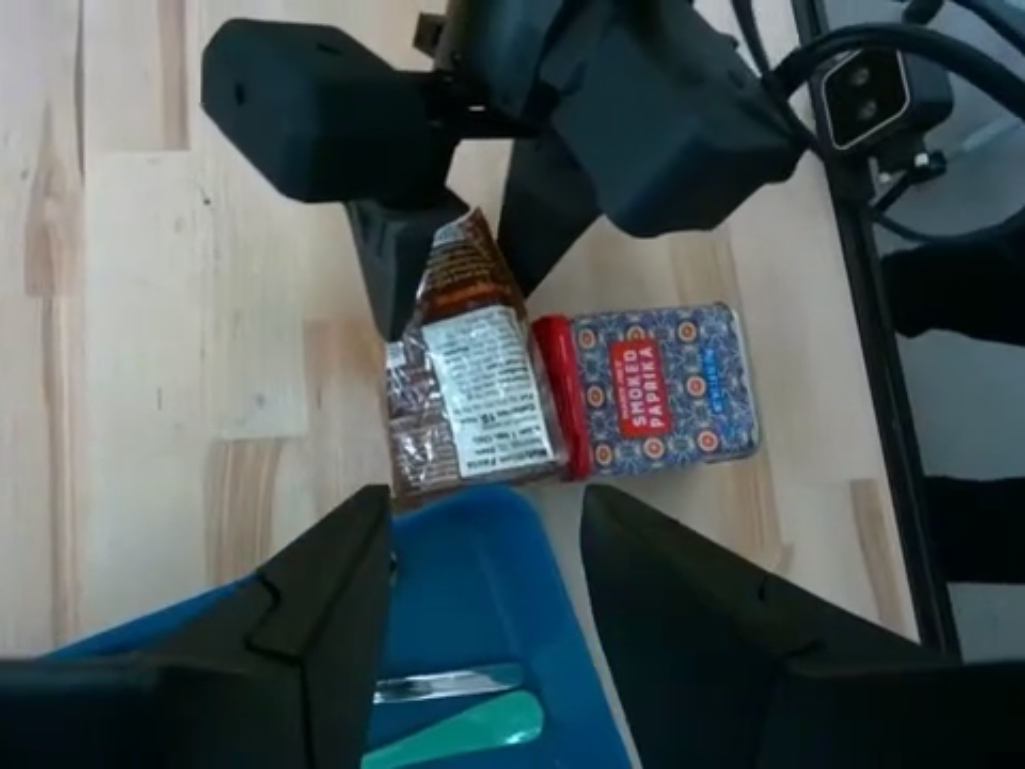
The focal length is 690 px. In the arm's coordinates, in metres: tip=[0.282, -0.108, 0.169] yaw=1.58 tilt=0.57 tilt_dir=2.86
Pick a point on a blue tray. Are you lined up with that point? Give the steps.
Blue tray: pixel (485, 558)
Spot straight below the gripper: (375, 519)
Offset right in the image: about 0.045 m
Offset up in the image: about -0.015 m
Image right, in the arm's axes = (cos(yaw), sin(yaw)) = (cos(1.58), sin(1.58)) = (-0.009, 1.000)
Image up, in the arm's axes = (-sin(yaw), cos(yaw)) = (-1.000, -0.009)
Move = offset right * image right + offset up * image up = 0.045 * (-0.009, 1.000) + (-0.015) * (-1.000, -0.009) = (0.015, 0.045) m
Target = tip + move = (0.282, -0.108) + (0.015, 0.045) = (0.297, -0.063) m
Distance to move = sqrt(0.015^2 + 0.045^2) = 0.047 m
Lined up (within 0.02 m)? 0.047 >= 0.02, so no
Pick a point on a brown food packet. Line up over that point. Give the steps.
Brown food packet: pixel (466, 385)
Spot straight below the gripper: (375, 519)
Offset right in the image: about 0.030 m
Offset up in the image: about 0.051 m
Image right, in the arm's axes = (cos(yaw), sin(yaw)) = (cos(1.58), sin(1.58)) = (-0.009, 1.000)
Image up, in the arm's axes = (-sin(yaw), cos(yaw)) = (-1.000, -0.009)
Move = offset right * image right + offset up * image up = 0.030 * (-0.009, 1.000) + 0.051 * (-1.000, -0.009) = (-0.051, 0.030) m
Target = tip + move = (0.282, -0.108) + (-0.051, 0.030) = (0.231, -0.078) m
Distance to move = sqrt((-0.051)^2 + 0.030^2) = 0.059 m
Lined up before moving (within 0.02 m)? 0.059 >= 0.02, so no
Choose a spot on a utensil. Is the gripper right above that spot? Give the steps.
Utensil: pixel (455, 688)
Spot straight below the gripper: (375, 519)
Offset right in the image: about 0.032 m
Offset up in the image: about -0.066 m
Image right, in the arm's axes = (cos(yaw), sin(yaw)) = (cos(1.58), sin(1.58)) = (-0.009, 1.000)
Image up, in the arm's axes = (-sin(yaw), cos(yaw)) = (-1.000, -0.009)
Move = offset right * image right + offset up * image up = 0.032 * (-0.009, 1.000) + (-0.066) * (-1.000, -0.009) = (0.066, 0.033) m
Target = tip + move = (0.282, -0.108) + (0.066, 0.033) = (0.348, -0.075) m
Distance to move = sqrt(0.066^2 + 0.033^2) = 0.074 m
Lined up (within 0.02 m)? 0.074 >= 0.02, so no
